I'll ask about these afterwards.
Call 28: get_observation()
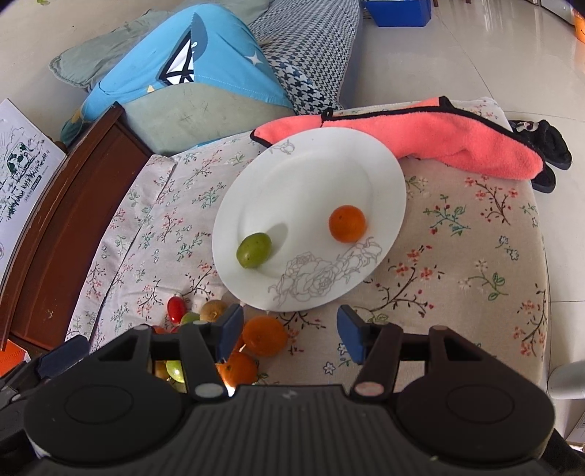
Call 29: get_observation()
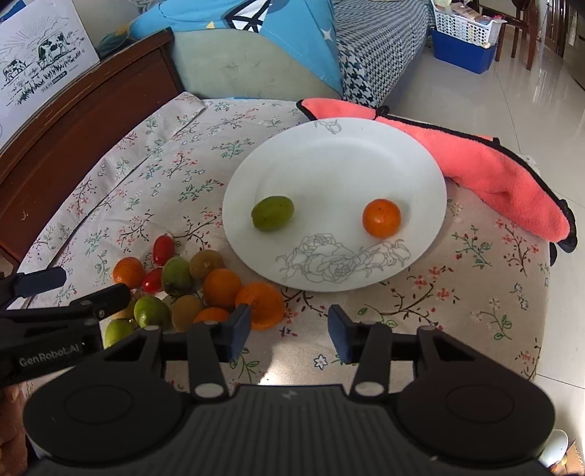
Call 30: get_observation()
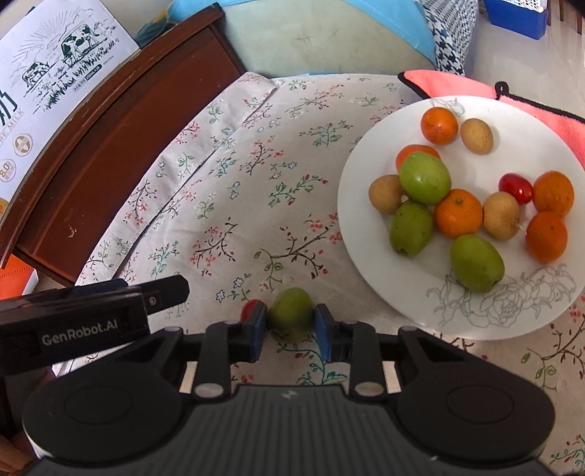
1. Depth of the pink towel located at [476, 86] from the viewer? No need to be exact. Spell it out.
eighteen centimetres
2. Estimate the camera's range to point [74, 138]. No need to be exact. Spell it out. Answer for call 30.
twenty-three centimetres
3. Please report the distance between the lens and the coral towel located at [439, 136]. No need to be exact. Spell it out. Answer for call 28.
twenty-one centimetres
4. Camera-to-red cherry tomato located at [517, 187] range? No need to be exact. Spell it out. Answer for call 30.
twelve centimetres
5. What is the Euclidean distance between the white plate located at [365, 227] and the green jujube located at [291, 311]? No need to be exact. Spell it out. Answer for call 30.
eight centimetres
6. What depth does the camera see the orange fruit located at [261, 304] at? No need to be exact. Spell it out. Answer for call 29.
seventeen centimetres
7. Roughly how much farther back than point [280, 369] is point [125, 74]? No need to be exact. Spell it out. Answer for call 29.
sixteen centimetres
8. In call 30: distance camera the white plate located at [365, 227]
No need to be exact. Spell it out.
eighteen centimetres
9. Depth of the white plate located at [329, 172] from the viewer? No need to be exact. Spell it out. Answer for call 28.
twenty-seven centimetres
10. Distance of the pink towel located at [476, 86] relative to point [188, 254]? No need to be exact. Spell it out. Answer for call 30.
thirty-three centimetres
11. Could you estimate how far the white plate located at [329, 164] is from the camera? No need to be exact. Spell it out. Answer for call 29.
twenty-six centimetres
